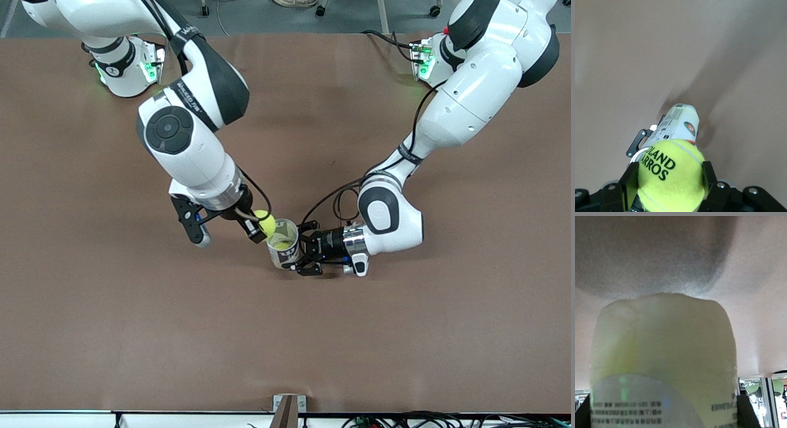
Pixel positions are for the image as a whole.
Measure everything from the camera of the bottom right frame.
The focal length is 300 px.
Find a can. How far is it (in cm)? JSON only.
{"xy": [664, 386], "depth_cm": 11.7}
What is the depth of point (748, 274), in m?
0.152
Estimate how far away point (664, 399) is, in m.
0.116
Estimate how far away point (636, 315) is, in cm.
12.4
